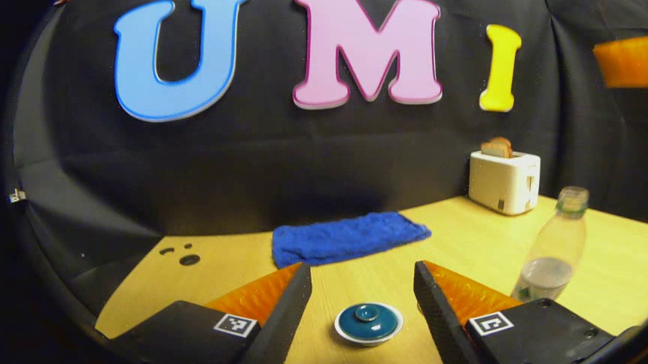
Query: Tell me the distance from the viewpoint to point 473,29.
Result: Close to 440 mm.
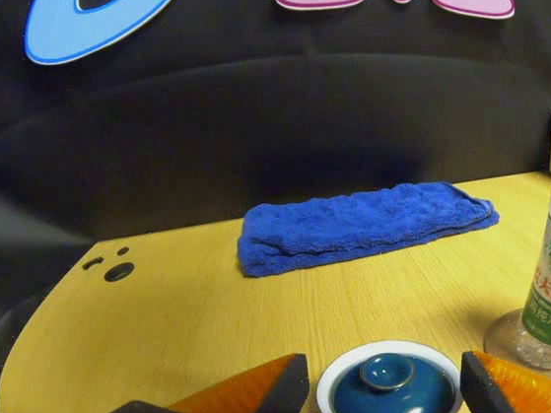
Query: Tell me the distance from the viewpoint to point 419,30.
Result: Close to 349 mm.
